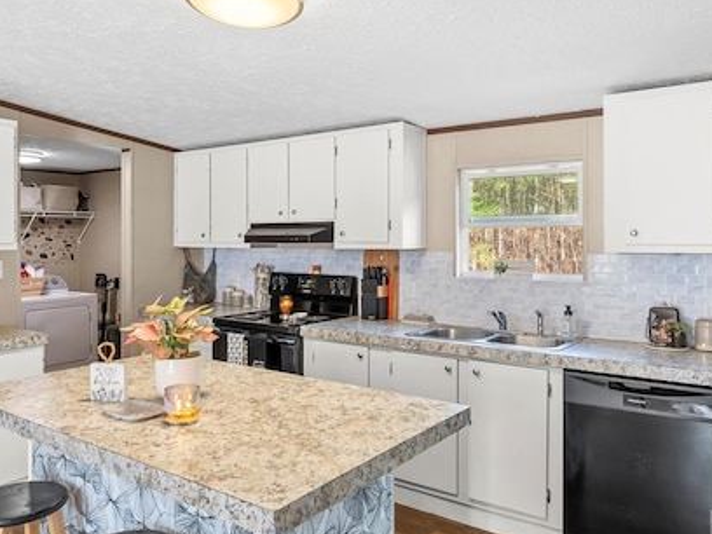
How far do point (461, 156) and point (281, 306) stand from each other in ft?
5.58

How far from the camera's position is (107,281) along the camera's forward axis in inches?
269

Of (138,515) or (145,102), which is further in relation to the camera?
(145,102)

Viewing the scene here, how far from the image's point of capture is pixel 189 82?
10.7 ft

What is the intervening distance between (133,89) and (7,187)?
98 centimetres

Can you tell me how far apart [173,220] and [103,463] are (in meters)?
3.67

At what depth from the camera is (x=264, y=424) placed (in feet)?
5.98

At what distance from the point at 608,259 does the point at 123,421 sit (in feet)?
8.83

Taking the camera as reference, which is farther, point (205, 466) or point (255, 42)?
point (255, 42)

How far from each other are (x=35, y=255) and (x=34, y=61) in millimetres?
4328

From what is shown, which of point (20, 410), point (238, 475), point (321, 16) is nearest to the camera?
point (238, 475)

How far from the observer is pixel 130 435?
170cm

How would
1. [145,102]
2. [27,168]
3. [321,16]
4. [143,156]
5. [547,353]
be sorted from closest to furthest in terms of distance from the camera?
[321,16] → [547,353] → [145,102] → [143,156] → [27,168]

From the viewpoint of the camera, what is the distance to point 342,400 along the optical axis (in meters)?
2.10

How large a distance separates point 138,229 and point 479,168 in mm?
2742

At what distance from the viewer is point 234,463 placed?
59.2 inches

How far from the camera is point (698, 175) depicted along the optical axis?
2809mm

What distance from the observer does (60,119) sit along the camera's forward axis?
407cm

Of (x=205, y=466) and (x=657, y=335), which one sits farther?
(x=657, y=335)

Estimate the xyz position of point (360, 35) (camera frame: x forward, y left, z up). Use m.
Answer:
(2.51, -0.02, 0.99)

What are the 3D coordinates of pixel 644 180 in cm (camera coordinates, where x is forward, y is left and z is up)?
(294, -140, 42)

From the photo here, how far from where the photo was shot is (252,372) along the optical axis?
2545 millimetres

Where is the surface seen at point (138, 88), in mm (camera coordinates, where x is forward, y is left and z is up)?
(3409, 1284, 1057)
